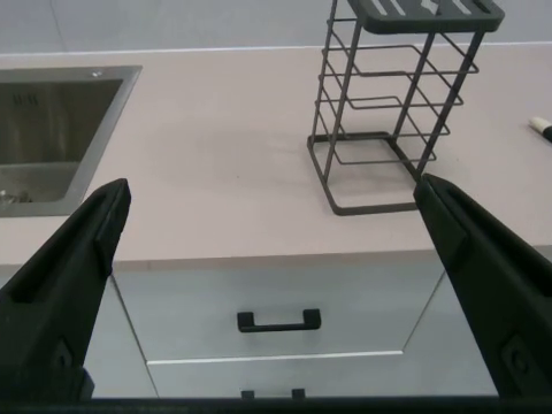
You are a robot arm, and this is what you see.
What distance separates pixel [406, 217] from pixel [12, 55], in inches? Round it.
33
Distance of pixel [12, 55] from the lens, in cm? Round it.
73
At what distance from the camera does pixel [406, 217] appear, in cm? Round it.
40
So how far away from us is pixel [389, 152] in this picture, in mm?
497
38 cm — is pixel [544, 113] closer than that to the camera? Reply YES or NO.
NO.
